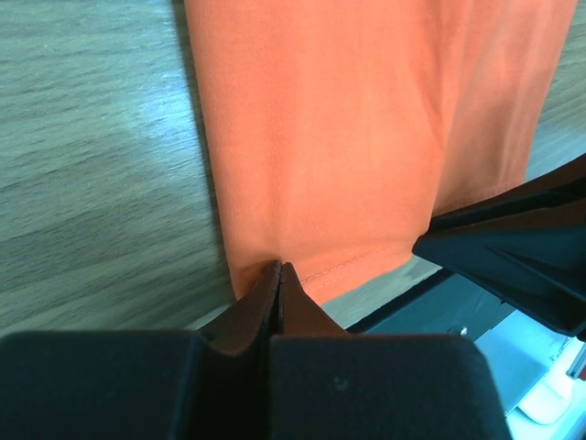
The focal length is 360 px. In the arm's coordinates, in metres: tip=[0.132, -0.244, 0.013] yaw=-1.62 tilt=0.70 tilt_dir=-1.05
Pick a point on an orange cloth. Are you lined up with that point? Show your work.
Orange cloth: at (361, 118)
Going straight down, the gripper lands at: (277, 267)
Gap right in the image ~ 0.037 m
Gap up in the image ~ 0.058 m
Image right, in the arm's axes = (cos(yaw), sin(yaw)) = (cos(-1.62), sin(-1.62)) = (-0.049, -0.999)
Image up, in the arm's axes = (-sin(yaw), cos(yaw)) = (0.999, -0.049)
Move = gap right * image right + gap up * image up = 0.037 * (-0.049, -0.999) + 0.058 * (0.999, -0.049) = (0.056, -0.040) m
Target = tip + move = (0.132, -0.244) + (0.056, -0.040) = (0.188, -0.284) m
Length of the move = sqrt(0.056**2 + (-0.040)**2) = 0.069 m
Lined up (within 0.02 m)? 0.069 >= 0.02, so no
